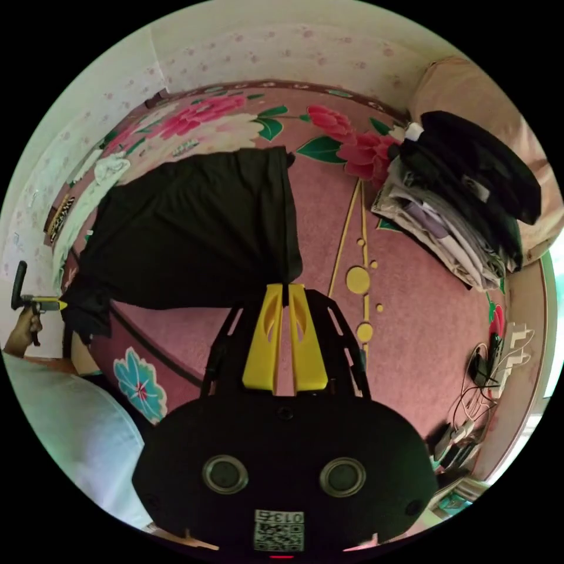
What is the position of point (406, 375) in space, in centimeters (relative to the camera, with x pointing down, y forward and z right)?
(20.6, 27.9, 28.1)

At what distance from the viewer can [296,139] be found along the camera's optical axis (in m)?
0.442

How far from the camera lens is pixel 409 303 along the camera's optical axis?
0.317 m

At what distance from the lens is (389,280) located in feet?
1.082

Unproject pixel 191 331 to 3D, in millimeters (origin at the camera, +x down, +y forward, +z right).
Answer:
(94, 298, -191)

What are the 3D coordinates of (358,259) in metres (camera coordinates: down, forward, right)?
(-0.057, 0.341, 0.166)

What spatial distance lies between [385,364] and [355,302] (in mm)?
155

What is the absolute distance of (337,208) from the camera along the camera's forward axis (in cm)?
37.3

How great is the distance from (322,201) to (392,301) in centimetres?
29.4

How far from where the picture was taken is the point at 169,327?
29.8 cm

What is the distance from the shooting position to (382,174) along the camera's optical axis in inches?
16.22

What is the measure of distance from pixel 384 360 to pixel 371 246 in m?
0.258

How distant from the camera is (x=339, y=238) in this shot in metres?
0.353

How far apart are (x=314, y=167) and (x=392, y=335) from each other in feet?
1.602

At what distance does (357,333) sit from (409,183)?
343 mm

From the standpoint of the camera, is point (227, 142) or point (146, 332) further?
point (227, 142)

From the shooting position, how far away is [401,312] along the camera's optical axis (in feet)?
1.024

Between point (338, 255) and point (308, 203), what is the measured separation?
0.153 m

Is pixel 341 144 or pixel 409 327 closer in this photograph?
pixel 409 327

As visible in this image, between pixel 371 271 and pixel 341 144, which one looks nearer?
pixel 371 271

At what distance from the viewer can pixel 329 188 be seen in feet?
1.272
